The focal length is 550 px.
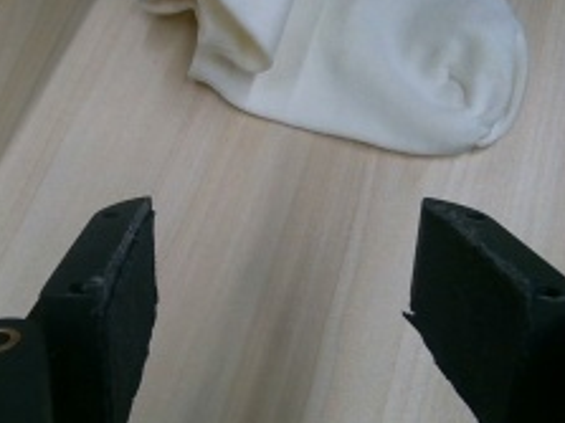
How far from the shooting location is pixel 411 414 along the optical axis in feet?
0.554

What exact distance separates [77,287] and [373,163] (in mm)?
139

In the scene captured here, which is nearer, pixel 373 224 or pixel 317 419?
pixel 317 419

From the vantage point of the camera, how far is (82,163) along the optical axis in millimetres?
185

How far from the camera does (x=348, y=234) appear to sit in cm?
18.5

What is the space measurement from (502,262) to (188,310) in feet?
0.371

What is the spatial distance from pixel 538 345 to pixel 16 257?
6.11 inches

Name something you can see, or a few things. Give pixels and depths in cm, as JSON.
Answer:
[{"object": "sock", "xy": [373, 39], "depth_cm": 21.1}]

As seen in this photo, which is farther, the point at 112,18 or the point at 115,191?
the point at 112,18

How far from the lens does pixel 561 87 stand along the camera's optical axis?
21.2cm

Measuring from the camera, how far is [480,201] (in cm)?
19.3

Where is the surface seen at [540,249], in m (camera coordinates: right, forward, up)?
(0.085, 0.189, -0.013)

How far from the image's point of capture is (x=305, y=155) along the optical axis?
19.3 centimetres

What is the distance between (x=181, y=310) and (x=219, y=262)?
0.020m

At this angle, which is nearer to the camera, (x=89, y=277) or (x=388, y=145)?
(x=89, y=277)

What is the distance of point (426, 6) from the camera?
21.8 cm

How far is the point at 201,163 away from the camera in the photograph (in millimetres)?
189

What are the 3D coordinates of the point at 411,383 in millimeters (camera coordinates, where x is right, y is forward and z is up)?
(39, 171, -52)
